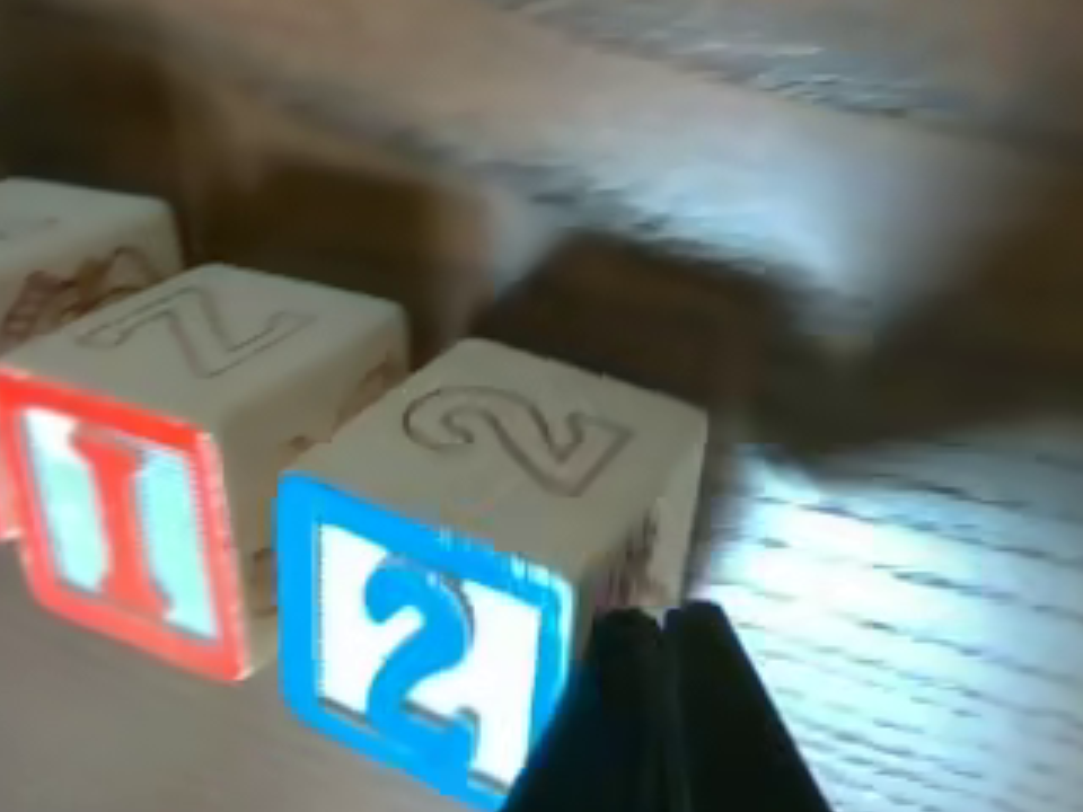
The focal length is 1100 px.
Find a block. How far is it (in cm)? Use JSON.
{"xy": [489, 512], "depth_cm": 9.1}
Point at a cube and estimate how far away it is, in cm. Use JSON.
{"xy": [164, 400], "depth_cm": 10.0}
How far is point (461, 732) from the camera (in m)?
0.09
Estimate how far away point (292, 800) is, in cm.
16.6
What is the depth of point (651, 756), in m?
0.07
